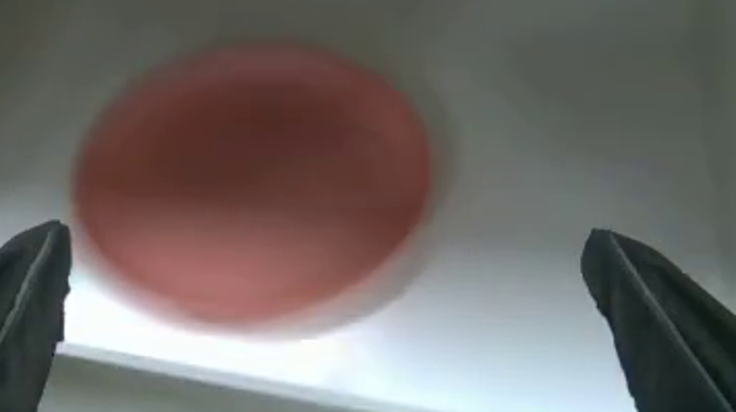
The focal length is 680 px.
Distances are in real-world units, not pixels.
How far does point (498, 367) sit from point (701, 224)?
0.119m

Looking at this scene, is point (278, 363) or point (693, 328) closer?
point (693, 328)

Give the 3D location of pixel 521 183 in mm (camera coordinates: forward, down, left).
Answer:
(343, -10, -73)

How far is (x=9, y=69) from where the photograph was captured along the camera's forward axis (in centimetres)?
43.6

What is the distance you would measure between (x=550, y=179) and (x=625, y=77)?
0.282 feet

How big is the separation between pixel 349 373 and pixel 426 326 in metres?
0.039

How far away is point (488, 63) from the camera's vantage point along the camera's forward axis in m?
0.406

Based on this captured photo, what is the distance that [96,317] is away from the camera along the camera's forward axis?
0.301 meters

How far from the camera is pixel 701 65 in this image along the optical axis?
0.385 metres

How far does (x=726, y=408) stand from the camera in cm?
8.9

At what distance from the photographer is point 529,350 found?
28.1 cm

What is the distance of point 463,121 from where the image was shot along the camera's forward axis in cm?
37.6

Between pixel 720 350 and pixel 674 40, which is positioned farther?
pixel 674 40

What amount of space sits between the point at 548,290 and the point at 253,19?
26.9 centimetres

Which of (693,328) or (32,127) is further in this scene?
(32,127)

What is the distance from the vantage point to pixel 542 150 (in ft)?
1.174

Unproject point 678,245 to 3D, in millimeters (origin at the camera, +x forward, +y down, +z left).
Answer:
(315, 18, -134)
